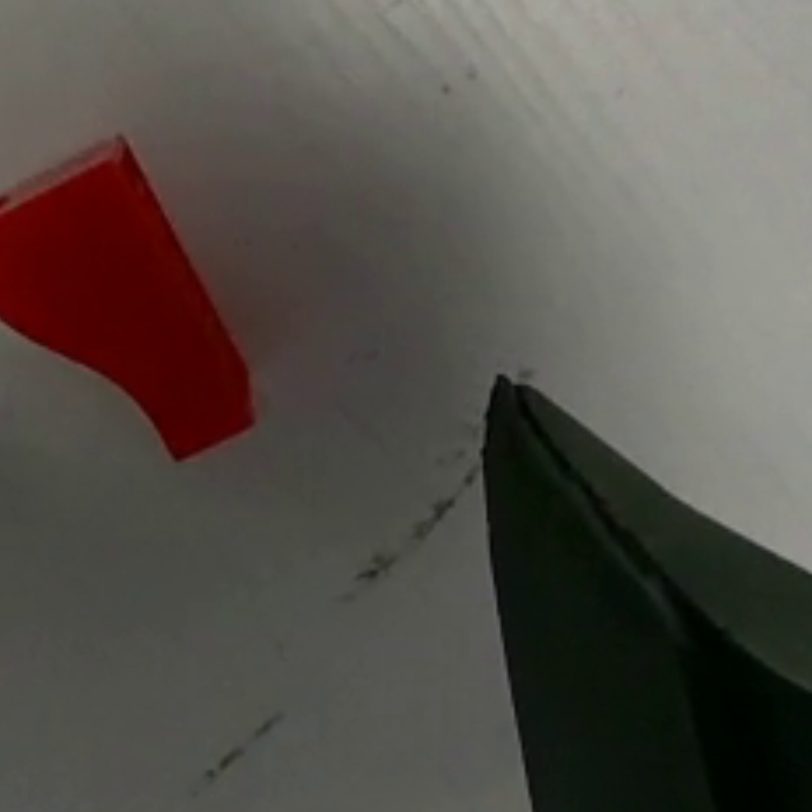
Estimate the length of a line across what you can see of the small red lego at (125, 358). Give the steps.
Actual size ≈ 3.3 cm
Edges: (29, 178), (179, 459)
Size in the image = √((179 - 29)² + (459 - 178)²) = 319 px
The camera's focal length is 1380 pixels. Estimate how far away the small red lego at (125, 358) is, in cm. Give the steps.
Depth = focal length · actual size / size in the image = 1380 · 3.3 / 319 = 14.3 cm
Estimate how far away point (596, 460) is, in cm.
11.9
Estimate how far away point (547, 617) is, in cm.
11.6
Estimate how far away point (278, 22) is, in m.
0.15
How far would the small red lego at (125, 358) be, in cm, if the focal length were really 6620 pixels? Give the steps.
Depth = focal length · actual size / size in the image = 6620 · 3.3 / 319 = 68.5 cm
